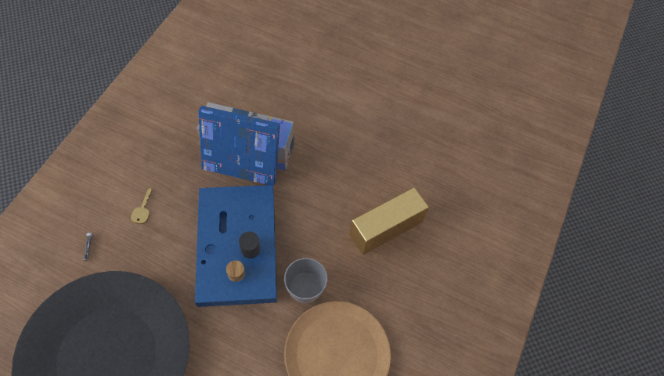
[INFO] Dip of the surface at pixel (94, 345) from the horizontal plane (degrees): 0 deg
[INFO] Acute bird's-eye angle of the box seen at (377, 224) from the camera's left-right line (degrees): 31 deg
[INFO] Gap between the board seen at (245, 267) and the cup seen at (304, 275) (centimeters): 1.4 centimeters
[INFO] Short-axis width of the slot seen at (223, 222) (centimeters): 1.0 centimeters
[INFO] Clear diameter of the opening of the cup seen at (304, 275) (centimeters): 5.3 centimeters
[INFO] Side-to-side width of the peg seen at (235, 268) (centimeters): 2.3 centimeters
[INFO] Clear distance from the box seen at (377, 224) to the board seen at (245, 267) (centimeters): 10.6 centimeters
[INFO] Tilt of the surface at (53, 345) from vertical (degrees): 69 deg
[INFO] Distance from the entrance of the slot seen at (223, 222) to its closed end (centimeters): 1.2 centimeters
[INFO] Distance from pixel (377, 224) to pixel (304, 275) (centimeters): 12.2 centimeters
